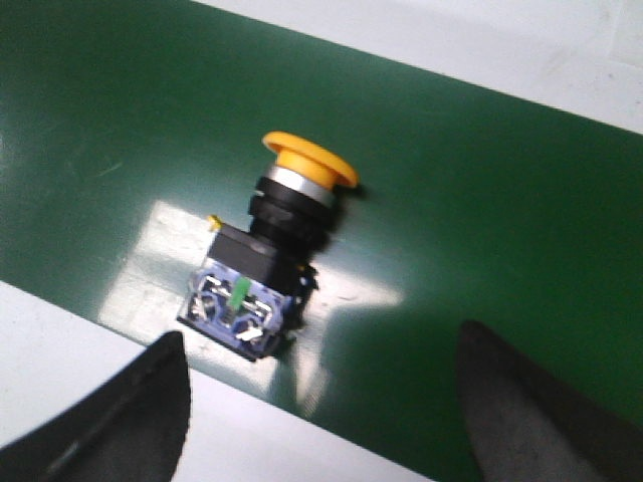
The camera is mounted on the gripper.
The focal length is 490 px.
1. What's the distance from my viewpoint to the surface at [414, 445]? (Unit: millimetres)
181
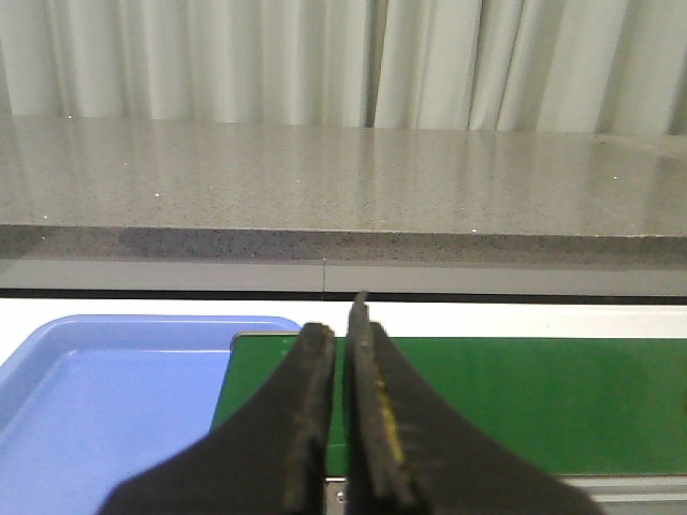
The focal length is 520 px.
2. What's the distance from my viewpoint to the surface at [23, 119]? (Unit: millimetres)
1130
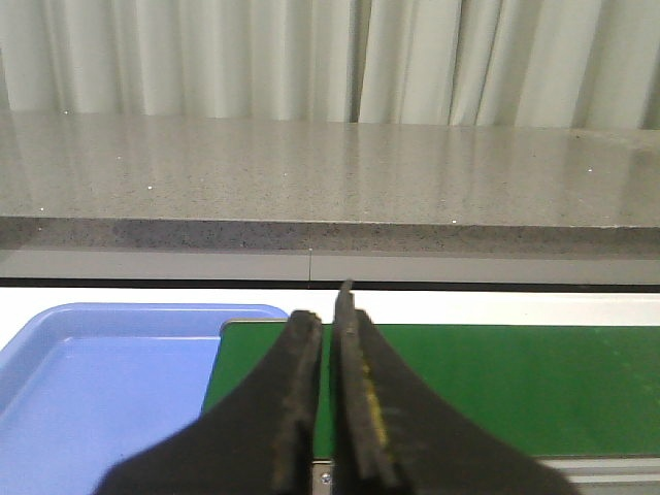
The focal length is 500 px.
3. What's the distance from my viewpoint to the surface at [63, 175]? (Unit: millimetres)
737
